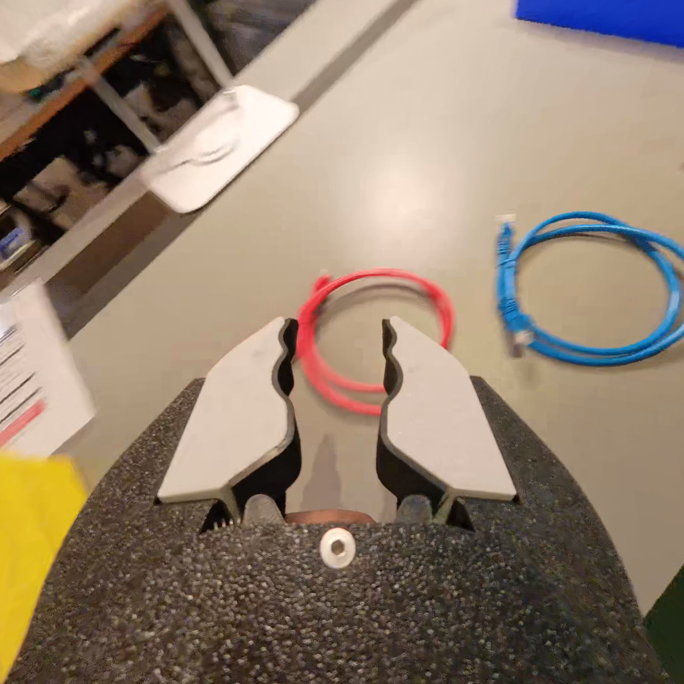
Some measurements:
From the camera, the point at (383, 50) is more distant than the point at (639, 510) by twenty-four centimetres.
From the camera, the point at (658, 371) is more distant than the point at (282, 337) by twelve centimetres.
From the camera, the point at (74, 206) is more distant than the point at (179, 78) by fifty-four centimetres.
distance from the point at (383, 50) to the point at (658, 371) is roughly fifty-three centimetres
